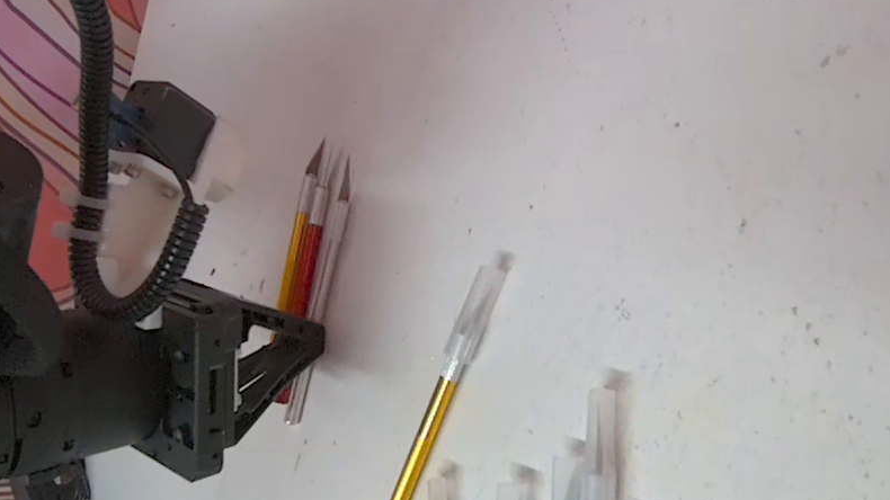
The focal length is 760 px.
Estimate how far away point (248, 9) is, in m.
0.550
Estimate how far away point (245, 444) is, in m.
0.447
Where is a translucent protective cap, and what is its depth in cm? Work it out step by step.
Location: (473, 315)
Endpoints: (449, 378), (500, 253)
Size in pixels = √((500 - 449)² + (378 - 253)²) = 135 px
True size ≈ 5.7 cm
Depth = focal length × true size / size in pixels = 760 × 5.7 / 135 = 32.1 cm
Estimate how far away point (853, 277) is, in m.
0.231
